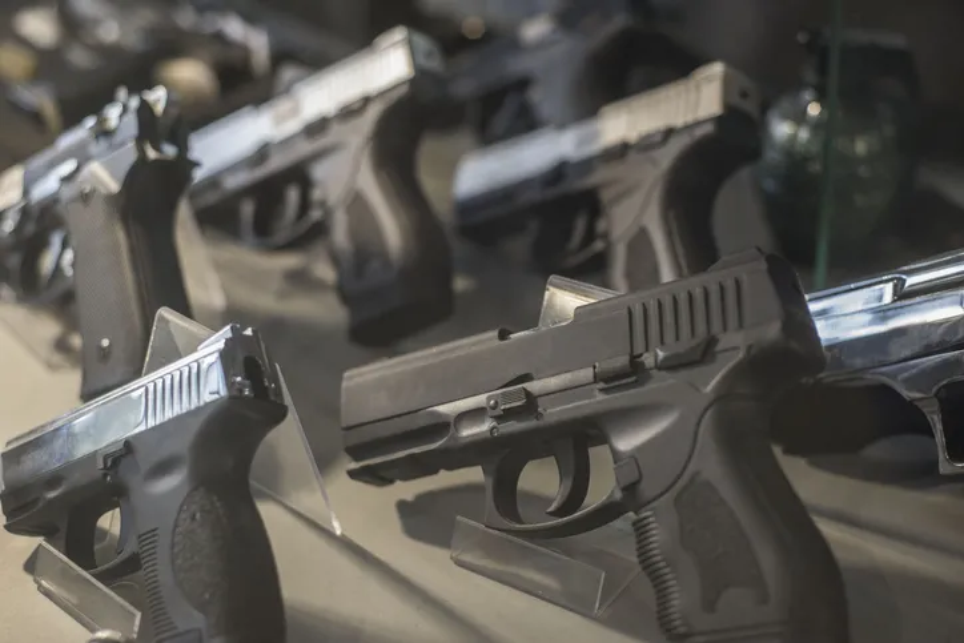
1. Depth to the trigger guard at pixel (566, 523), please. Use cm. Digits only.
50.7
2. What does the green grenade-shaped object measure lengthwise? Use cm. Digits only.
11.6
3. What length does the pistol grip at pixel (123, 260) have? Use cm. Digits only.
10.2
4. If you measured from the camera, would the black pistol in background at pixel (627, 180) or the acrylic display stand at pixel (551, 563) be closer?
acrylic display stand
5. What's the depth to the pistol grip at pixel (123, 260)? Use cm. Digits only.
59.4
